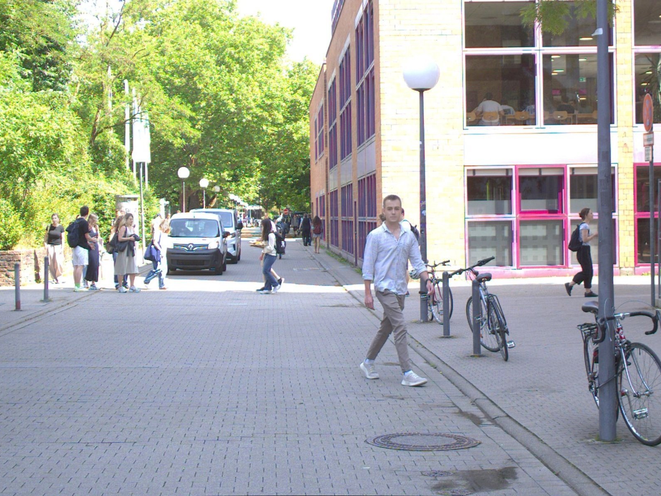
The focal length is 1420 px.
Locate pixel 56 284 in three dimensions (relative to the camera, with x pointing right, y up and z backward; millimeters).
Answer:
(-6518, -873, -33613)

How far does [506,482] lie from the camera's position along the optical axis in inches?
342

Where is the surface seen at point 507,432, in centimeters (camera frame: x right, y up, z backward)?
(137, -142, -1100)

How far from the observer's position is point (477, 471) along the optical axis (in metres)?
9.06

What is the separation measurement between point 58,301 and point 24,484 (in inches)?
750

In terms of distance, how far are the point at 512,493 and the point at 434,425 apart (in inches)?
115

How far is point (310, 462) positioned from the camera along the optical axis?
9191 mm

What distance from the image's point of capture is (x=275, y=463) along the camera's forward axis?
9.23 m

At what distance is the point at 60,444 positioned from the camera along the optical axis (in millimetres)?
9929

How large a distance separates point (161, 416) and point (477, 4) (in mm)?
24298

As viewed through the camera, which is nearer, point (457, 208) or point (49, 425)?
point (49, 425)

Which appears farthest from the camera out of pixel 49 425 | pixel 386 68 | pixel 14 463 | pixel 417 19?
pixel 386 68

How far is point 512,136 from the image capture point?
34319 mm

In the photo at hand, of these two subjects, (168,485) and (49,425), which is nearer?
(168,485)

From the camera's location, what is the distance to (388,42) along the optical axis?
1570 inches

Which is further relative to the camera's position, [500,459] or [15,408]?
[15,408]

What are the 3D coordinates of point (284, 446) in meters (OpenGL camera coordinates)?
(-0.32, -1.36, -9.80)

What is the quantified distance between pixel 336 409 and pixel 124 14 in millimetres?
61040

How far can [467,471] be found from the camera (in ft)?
29.6

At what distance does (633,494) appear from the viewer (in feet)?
26.3

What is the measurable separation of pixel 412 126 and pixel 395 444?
24662mm

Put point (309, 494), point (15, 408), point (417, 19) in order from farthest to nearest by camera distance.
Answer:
point (417, 19) > point (15, 408) > point (309, 494)

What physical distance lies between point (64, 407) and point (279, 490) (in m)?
4.02
